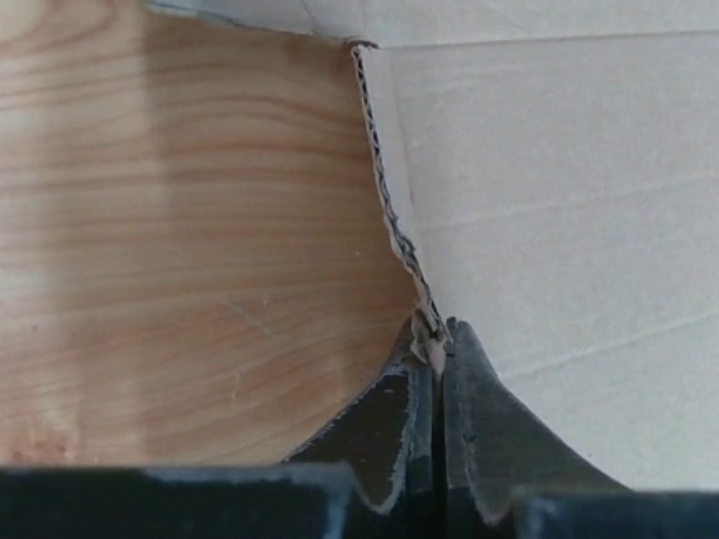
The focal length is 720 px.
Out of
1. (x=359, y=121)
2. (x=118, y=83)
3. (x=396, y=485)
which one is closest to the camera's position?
(x=396, y=485)

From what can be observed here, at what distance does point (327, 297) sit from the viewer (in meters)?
0.182

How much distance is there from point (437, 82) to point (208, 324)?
0.078m

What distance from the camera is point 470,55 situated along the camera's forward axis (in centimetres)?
17.2

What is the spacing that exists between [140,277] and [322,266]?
4.2 centimetres

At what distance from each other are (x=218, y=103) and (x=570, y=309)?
0.101 m

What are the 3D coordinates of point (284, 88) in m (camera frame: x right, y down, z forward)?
(-0.017, -0.041, 0.166)

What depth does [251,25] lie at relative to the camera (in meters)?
0.155

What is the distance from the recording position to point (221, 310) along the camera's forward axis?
172 millimetres

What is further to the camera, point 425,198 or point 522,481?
point 425,198

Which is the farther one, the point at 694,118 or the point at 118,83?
the point at 694,118

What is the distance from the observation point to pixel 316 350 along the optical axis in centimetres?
18.4

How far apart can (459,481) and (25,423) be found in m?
0.121

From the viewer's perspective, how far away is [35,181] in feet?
0.497

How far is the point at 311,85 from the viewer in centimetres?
16.8

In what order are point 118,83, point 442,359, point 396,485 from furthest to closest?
point 118,83 → point 442,359 → point 396,485

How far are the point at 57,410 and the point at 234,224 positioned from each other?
2.16 inches

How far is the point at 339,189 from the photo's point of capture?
6.95 inches

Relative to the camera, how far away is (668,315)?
19.7cm

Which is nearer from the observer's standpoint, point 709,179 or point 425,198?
point 425,198

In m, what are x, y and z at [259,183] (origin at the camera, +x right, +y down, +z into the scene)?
(-0.022, -0.020, 0.169)

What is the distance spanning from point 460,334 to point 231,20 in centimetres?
8.2

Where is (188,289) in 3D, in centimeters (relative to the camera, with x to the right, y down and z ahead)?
(-3.8, 0.4, 16.8)
